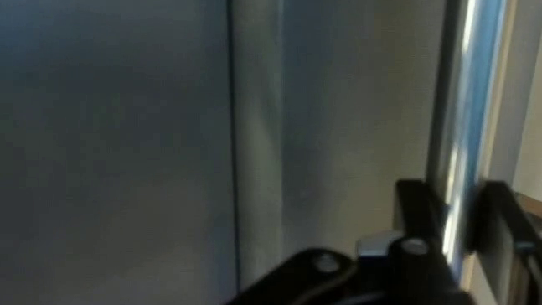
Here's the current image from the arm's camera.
Question: Compared with pixel (x=261, y=40), is pixel (x=437, y=275) farther from the camera? Answer yes or no.
Answer: no

Question: How far apart are pixel (x=91, y=92) and pixel (x=261, y=40) in real space, point to point?
Answer: 4.5 cm

Question: Compare pixel (x=91, y=92) with pixel (x=251, y=12): which one is closer to the camera?
Answer: pixel (x=91, y=92)

Question: Distance of pixel (x=70, y=96) from the lens?
Answer: 12.2 cm

Question: Please compute the straight-line distance between pixel (x=245, y=135) and pixel (x=251, y=12).
Answer: 3.2 cm

Question: depth from camera for pixel (x=245, y=135)
Answer: 16.0 cm

Question: How far is pixel (x=461, y=151) to pixel (x=437, y=275)?
Answer: 4.3 cm

